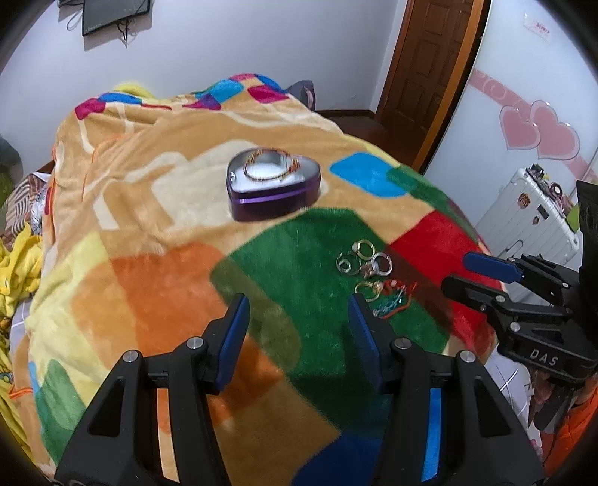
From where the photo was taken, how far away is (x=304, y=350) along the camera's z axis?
138 millimetres

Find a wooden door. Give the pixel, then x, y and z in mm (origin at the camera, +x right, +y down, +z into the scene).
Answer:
(422, 67), at (980, -1387, 1243)

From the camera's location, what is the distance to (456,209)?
29.2cm

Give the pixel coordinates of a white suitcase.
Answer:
(523, 209)

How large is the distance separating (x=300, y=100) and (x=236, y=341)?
151.9cm

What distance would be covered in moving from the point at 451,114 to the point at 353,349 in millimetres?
1220

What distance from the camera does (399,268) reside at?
19.2 cm

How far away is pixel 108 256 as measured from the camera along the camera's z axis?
0.453 feet

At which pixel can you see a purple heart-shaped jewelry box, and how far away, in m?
(274, 185), 0.209 m

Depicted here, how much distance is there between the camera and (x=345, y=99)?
5.700ft

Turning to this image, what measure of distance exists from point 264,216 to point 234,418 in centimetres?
16.9

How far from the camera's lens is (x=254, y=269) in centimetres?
18.1

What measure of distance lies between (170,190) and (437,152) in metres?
1.255

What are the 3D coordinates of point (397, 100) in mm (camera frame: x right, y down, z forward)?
(865, -1247, 1628)

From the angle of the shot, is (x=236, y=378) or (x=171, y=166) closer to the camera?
(x=236, y=378)

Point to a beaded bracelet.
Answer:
(270,166)

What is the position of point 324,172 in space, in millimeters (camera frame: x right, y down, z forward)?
(31, -86, 280)

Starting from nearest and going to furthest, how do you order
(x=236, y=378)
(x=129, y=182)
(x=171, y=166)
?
(x=236, y=378) < (x=129, y=182) < (x=171, y=166)

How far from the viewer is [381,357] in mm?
71

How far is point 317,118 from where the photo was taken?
0.586 metres

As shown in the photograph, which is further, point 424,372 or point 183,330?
point 183,330

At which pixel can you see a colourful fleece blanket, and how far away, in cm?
(157, 231), 19.3 cm
